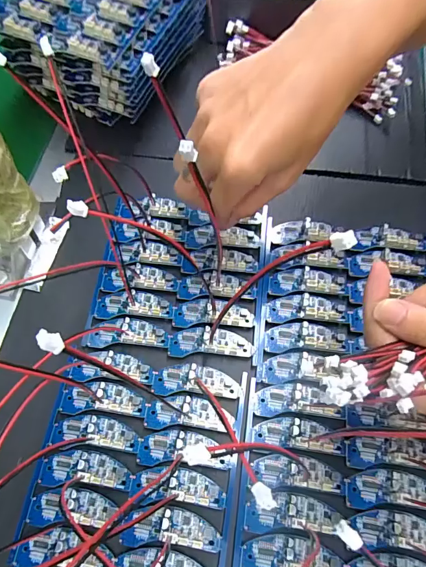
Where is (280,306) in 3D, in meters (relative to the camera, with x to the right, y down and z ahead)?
(0.052, 0.026, 0.306)

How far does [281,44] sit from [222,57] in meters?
0.241

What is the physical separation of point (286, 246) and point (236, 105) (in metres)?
0.125

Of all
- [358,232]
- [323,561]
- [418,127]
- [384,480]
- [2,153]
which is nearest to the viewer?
[323,561]

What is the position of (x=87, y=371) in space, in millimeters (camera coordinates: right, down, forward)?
(-98, 71, 261)

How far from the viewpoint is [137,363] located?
267 millimetres

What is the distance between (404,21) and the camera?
0.260m

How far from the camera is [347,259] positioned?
1.099ft

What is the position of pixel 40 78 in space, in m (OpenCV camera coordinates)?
(-0.175, -0.191, 0.402)

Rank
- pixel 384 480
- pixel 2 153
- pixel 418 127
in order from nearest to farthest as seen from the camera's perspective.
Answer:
pixel 384 480, pixel 2 153, pixel 418 127

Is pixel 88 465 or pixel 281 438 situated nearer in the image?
pixel 88 465

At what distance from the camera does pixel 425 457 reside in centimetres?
24.1

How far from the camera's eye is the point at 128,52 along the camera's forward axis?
0.367 metres

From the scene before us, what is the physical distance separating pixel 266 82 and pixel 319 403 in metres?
0.207

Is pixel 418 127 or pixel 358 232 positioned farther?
pixel 418 127

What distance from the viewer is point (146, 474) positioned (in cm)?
22.1

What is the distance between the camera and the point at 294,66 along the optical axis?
252 millimetres

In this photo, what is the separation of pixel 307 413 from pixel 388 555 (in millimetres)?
99

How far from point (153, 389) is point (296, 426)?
10.6 centimetres

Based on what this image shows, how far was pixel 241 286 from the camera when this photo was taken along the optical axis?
31.4 centimetres

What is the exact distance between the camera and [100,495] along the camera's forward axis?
21.1cm

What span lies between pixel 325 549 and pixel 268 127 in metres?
0.261

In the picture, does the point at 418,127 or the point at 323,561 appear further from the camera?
the point at 418,127
